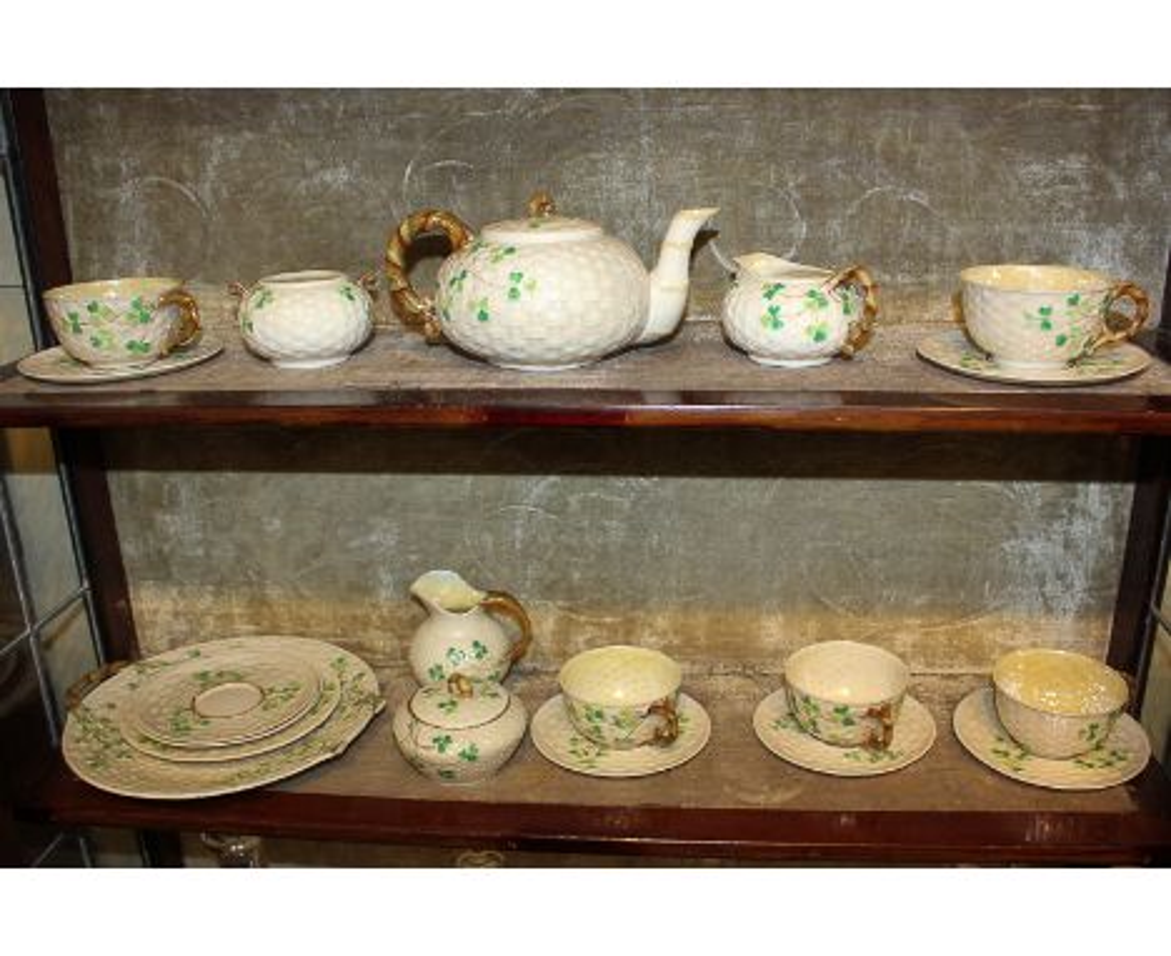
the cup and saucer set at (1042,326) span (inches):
5.7
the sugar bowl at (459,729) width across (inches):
3.8
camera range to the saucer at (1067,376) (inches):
42.3
